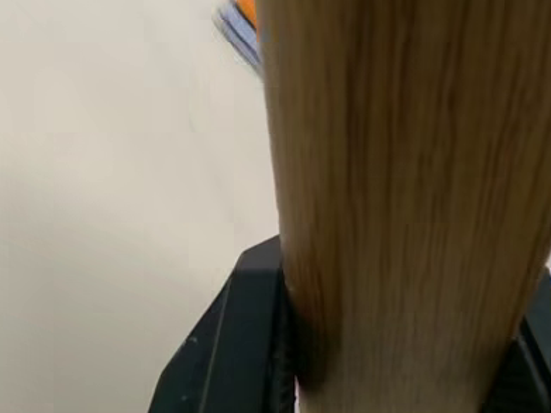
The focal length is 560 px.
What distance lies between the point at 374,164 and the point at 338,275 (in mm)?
14

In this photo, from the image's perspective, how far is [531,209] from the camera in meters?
0.052

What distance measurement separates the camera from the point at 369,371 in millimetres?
70

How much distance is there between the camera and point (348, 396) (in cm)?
7.5

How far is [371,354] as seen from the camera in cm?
6.7

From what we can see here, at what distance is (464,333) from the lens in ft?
0.205

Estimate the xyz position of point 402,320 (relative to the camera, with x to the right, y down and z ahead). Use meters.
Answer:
(0.014, 0.013, 0.062)

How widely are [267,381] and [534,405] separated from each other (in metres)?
0.029

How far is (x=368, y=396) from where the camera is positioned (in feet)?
0.245

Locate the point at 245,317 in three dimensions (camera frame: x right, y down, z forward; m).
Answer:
(-0.003, 0.013, 0.066)

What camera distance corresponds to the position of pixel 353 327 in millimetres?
65

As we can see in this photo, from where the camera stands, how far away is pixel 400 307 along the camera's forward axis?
6.1 cm

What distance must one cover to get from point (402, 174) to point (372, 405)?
39 mm

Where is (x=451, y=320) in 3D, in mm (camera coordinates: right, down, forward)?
(20, 13, 61)

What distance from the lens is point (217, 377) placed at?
0.061m
